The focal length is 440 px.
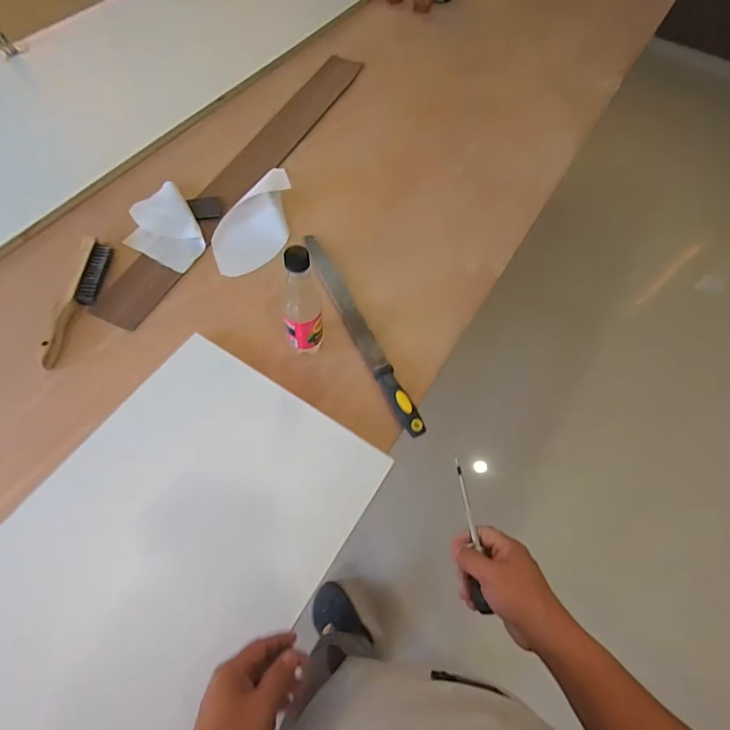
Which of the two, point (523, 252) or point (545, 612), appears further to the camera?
point (523, 252)

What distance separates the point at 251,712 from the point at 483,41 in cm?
145.0

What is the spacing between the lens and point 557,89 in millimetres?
1093

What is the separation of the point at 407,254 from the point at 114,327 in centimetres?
49.5

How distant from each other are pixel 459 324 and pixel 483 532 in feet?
1.113

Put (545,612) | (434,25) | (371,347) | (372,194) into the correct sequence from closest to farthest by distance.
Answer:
(545,612) → (371,347) → (372,194) → (434,25)

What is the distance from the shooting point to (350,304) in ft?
2.424

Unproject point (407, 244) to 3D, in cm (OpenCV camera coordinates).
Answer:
(7.7, -21.7, 79.9)

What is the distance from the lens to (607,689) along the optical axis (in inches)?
14.52

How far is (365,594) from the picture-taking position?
1165mm

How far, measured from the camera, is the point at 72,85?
1.082m

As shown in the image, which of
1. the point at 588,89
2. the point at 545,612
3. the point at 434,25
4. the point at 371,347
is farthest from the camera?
the point at 434,25

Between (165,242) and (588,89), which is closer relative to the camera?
(165,242)

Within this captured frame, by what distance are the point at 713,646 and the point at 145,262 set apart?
210.6cm

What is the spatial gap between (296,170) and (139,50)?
59.8 centimetres

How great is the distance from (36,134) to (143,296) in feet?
2.378

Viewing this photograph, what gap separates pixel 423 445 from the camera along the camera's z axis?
1199mm

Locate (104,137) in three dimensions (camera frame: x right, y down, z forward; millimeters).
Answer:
(-678, -592, 1155)

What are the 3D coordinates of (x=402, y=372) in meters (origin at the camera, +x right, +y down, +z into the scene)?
(0.058, 0.012, 0.699)

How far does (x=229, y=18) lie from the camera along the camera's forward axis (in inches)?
44.12

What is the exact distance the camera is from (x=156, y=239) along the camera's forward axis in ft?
2.531

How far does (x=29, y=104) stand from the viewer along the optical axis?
1.054 m

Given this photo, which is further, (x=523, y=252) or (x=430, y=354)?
(x=523, y=252)
